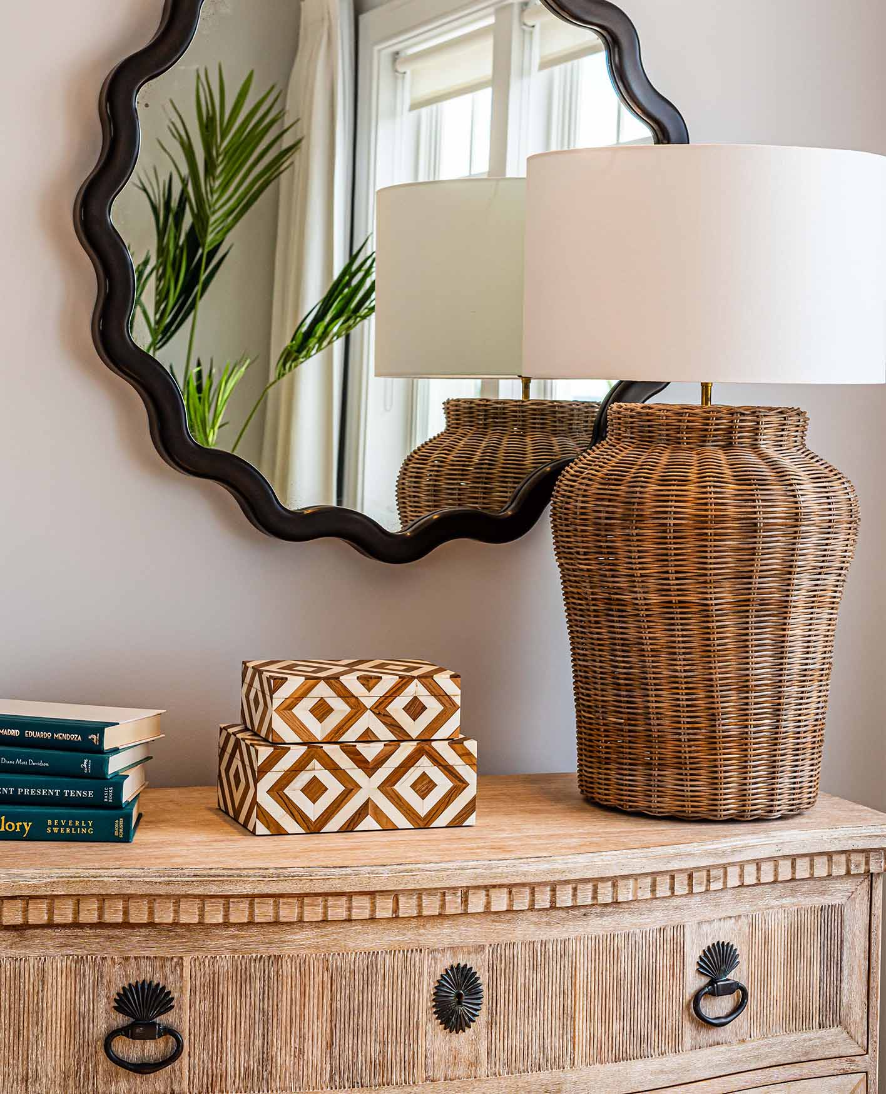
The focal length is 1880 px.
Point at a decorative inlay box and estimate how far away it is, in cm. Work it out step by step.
Position in the image: (345, 784)
Endpoints: (218, 782), (474, 787)
Apparent span = sqrt((474 - 218)^2 + (787 - 782)^2) = 256 px
Real span ≈ 28.0 cm
Depth = focal length * real span / apparent span = 1880 * 28.0 / 256 = 205.6 cm
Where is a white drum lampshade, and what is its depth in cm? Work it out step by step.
Position in the image: (707, 262)
Endpoints: (527, 262), (885, 266)
Apparent span = sqrt((885 - 527)^2 + (266 - 262)^2) = 358 px
Real span ≈ 38.8 cm
Depth = focal length * real span / apparent span = 1880 * 38.8 / 358 = 203.8 cm
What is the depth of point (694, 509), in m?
2.073
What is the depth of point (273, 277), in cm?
227.7
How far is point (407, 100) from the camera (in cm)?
232.4
